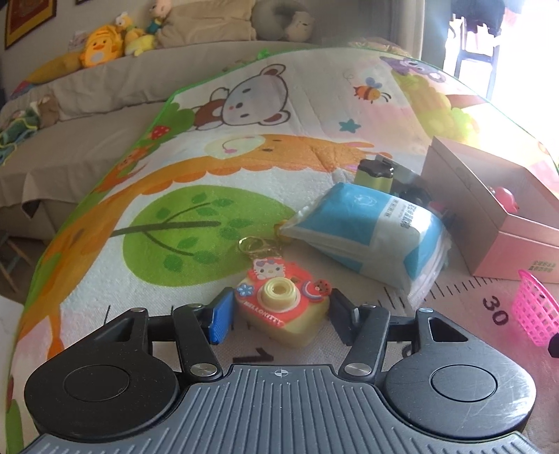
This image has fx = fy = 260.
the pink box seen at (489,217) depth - 17.0cm.
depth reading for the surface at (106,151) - 60.9cm.
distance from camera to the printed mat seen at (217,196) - 26.3cm.
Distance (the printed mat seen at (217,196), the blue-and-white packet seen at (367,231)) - 15.8cm.
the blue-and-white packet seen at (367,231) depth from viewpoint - 17.1cm.
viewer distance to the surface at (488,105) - 42.9cm.
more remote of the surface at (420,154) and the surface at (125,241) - The surface at (420,154).
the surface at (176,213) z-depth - 23.6cm.
